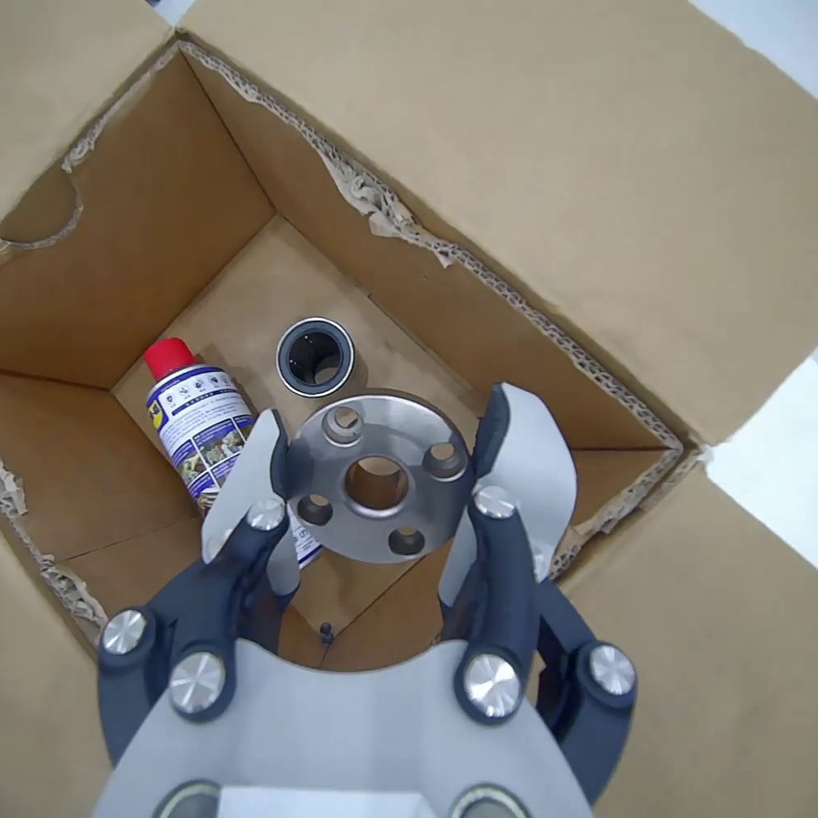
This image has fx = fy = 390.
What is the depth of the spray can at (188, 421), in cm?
26.6
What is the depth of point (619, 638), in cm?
12.7
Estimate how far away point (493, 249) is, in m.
0.147
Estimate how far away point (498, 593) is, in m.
0.071
